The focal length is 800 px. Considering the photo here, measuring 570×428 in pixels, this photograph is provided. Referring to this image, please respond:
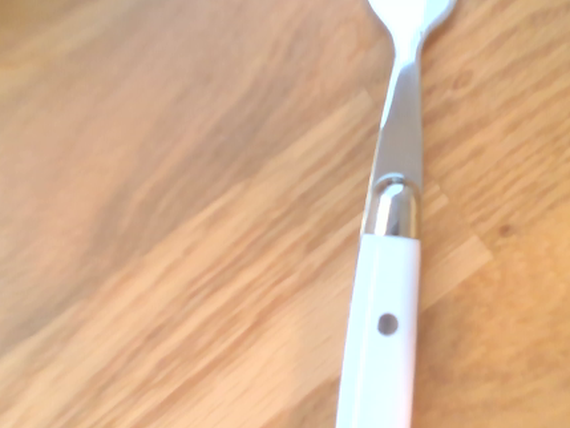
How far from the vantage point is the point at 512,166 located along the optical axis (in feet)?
0.63

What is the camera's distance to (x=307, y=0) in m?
0.20

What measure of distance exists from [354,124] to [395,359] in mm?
56

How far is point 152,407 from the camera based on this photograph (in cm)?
18.8

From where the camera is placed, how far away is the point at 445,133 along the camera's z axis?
0.19 metres

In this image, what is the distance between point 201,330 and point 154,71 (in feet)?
0.21

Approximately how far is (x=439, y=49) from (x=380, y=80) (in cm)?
1.6

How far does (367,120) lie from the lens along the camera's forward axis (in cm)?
19.3

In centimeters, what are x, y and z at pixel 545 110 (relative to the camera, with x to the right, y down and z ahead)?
(6.2, -2.5, 19.4)

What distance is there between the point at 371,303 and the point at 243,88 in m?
0.06

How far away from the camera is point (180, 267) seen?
7.48 inches

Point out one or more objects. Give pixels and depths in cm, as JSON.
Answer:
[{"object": "fork", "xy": [392, 263], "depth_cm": 17.8}]

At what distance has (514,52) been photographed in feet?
0.64

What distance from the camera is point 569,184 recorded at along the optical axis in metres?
0.19

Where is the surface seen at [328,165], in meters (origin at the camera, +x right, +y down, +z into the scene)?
(0.011, -0.012, 0.192)
